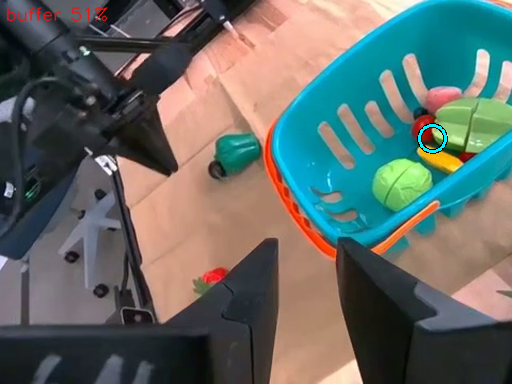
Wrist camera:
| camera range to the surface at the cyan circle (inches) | 13.3 |
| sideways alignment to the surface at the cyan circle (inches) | right: 5.5 |
